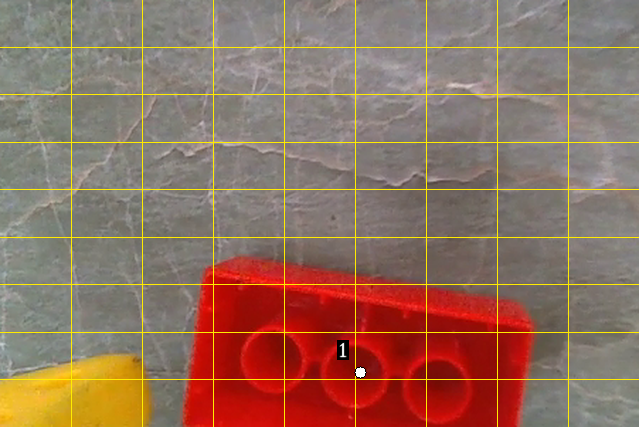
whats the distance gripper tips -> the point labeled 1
0.020 m

